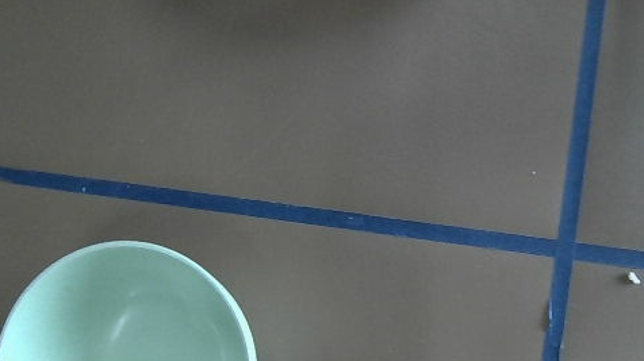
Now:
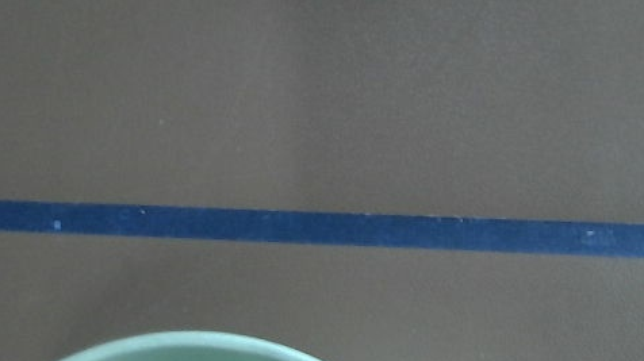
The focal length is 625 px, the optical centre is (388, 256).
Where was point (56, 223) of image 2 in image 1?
[83, 188]
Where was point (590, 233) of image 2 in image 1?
[351, 218]
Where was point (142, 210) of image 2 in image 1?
[128, 185]
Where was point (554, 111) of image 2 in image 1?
[341, 154]
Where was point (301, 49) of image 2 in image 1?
[217, 108]
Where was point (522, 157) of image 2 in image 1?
[322, 176]
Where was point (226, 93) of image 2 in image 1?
[176, 128]
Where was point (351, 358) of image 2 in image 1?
[225, 271]
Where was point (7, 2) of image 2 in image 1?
[67, 67]
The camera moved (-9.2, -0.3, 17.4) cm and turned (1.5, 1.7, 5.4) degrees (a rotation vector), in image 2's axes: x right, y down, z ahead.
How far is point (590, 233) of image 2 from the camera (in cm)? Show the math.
Same point in image 1: (351, 218)
Lens distortion: small
Without the rotation = (351, 218) rotated by (-1.5, -1.7, -5.4) degrees = (330, 239)
Disparity in x = 330 − 590 = -260 px
Pixels from centre = 330 − 388 = -58 px
Depth = (focal length × move right − pixels from centre × move ahead) / disparity = (625 × (-9.2) − (-58) × 17.4) / (-260) = (-5750 − (-1009.2)) / (-260) = -4740.8 / (-260) = 18.2 cm
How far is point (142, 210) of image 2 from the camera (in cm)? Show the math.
Same point in image 1: (128, 185)
Lens distortion: small
Without the rotation = (128, 185) rotated by (-1.5, -1.7, -5.4) degrees = (102, 227)
Disparity in x = 102 − 142 = -40 px
Pixels from centre = 102 − 388 = -286 px
Depth = (focal length × move right − pixels from centre × move ahead) / disparity = (625 × (-9.2) − (-286) × 17.4) / (-40) = (-5750 − (-4976.4)) / (-40) = -773.6 / (-40) = 19.3 cm
